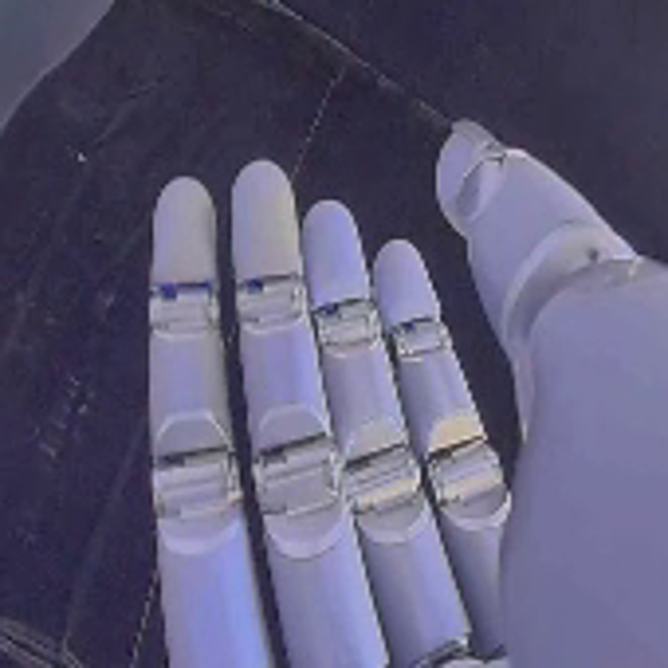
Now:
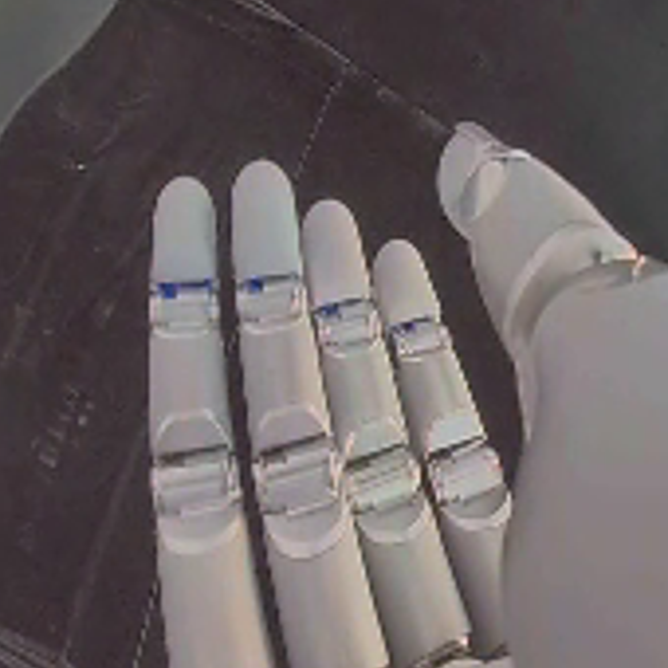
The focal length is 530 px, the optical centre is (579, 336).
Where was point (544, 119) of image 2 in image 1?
[546, 114]
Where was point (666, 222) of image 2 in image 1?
[666, 217]
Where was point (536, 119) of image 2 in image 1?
[538, 114]
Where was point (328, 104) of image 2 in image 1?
[330, 95]
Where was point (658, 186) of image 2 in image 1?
[659, 180]
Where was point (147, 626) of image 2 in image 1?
[148, 616]
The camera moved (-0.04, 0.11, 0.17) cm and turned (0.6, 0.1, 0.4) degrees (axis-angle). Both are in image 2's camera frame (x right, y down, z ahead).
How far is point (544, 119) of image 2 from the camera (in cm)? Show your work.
In image 1: (546, 114)
Lens distortion: too large to triangulate
Estimated depth ~ 96.9 cm
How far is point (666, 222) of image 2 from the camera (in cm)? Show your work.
In image 1: (666, 217)
Lens distortion: too large to triangulate
Estimated depth ~ 113.1 cm
